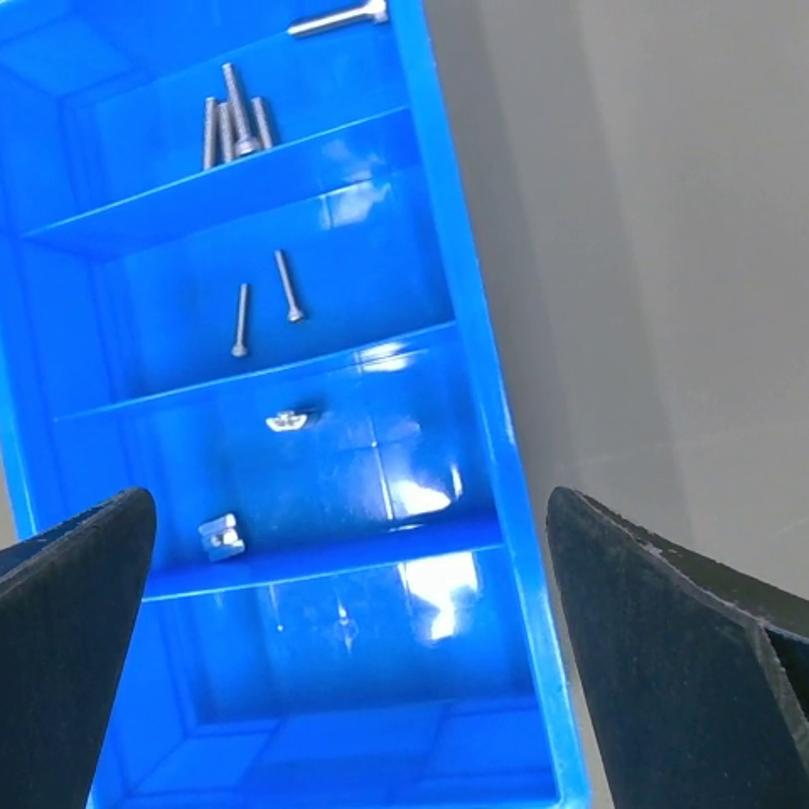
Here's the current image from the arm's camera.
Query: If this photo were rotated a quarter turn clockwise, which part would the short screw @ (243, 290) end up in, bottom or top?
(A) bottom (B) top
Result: B
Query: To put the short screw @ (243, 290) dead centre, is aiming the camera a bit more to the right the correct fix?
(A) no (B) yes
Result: A
